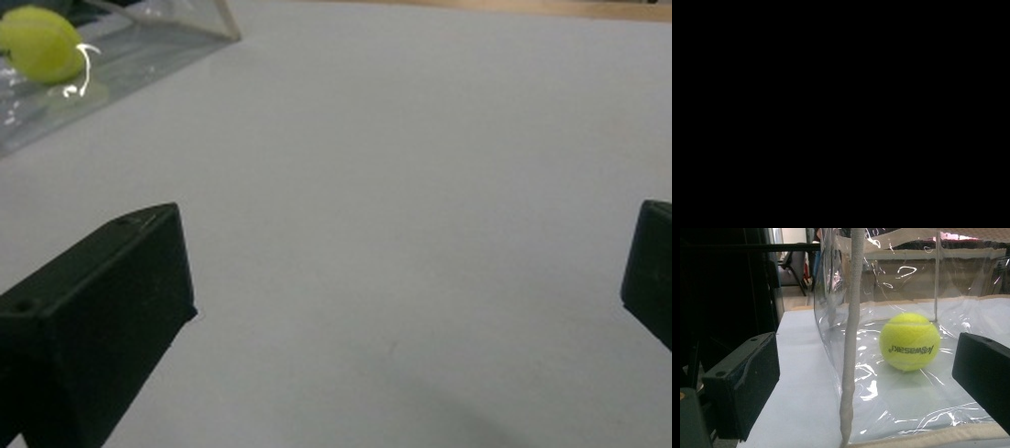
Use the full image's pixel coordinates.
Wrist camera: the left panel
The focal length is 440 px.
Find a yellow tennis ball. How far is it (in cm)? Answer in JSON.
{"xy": [43, 41], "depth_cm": 39.8}
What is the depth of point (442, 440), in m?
0.137
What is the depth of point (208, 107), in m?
0.341
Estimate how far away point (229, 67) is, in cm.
39.8
